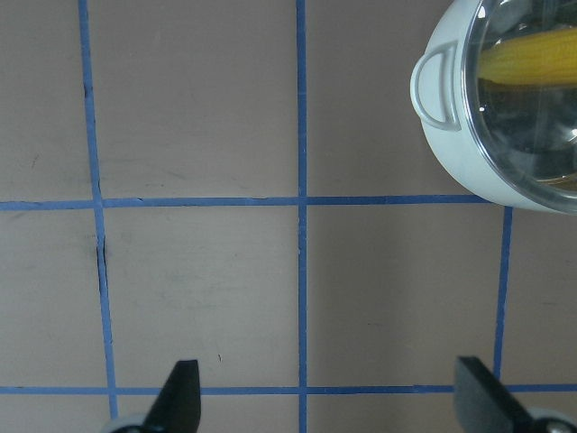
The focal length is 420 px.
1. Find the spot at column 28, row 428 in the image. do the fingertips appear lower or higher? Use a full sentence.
In the image, the fingertips appear higher than the spot at column 28, row 428.
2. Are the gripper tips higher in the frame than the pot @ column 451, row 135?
No.
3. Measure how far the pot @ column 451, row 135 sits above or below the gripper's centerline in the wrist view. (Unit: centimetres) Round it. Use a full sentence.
For the arm to point straight at the pot @ column 451, row 135, its up/down shift in the gripper's own frame is 11cm up.
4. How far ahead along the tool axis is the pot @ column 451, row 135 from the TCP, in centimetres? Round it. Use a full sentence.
Along the tool axis, the pot @ column 451, row 135 sits beyond the tool tip by 23cm.
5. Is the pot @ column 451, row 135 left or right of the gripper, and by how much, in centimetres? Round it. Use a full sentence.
Relative to the jaws, the side-to-side position of the pot @ column 451, row 135 is 13cm to the right.
